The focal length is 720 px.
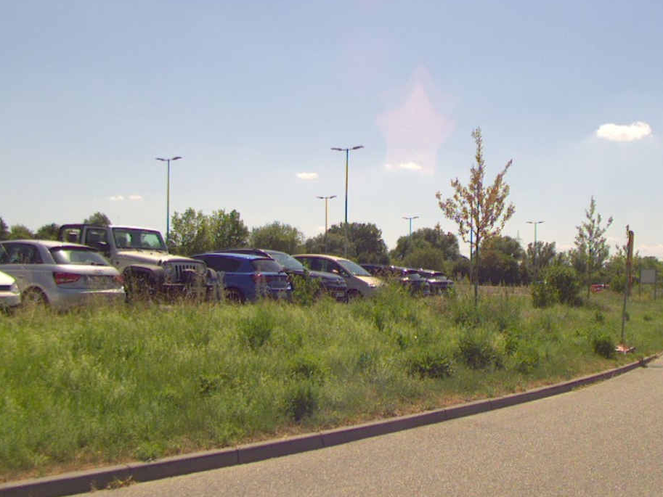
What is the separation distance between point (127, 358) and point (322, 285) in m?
10.6

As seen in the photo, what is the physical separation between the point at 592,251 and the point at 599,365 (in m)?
19.3

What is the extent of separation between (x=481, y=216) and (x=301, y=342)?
8726 millimetres

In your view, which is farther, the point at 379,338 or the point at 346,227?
the point at 346,227

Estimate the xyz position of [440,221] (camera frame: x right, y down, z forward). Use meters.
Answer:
(2.74, -0.63, 18.06)

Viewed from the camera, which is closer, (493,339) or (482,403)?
(482,403)

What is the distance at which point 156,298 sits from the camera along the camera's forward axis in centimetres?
1232

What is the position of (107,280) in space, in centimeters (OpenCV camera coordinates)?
(-386, 53, 1246)

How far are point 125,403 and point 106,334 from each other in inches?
88.3

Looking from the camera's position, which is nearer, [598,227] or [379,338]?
[379,338]

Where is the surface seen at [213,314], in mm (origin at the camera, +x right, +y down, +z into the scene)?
(-1983, 1069, 12062)

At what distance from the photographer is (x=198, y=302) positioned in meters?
13.4

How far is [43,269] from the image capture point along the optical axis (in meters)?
11.9

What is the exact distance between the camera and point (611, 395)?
33.3 ft

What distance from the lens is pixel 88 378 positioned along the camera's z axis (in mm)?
7313

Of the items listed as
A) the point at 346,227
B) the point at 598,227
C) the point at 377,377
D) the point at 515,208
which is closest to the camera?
the point at 377,377

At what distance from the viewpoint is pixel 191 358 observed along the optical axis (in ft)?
27.6

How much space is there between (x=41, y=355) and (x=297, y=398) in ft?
9.08

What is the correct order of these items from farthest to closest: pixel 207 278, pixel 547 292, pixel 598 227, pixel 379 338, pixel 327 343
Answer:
pixel 598 227, pixel 547 292, pixel 207 278, pixel 379 338, pixel 327 343

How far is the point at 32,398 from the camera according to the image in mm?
6504

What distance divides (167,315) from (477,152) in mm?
9499

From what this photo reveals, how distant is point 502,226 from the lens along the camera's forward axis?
17888 millimetres

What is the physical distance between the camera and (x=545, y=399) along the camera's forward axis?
9780 mm
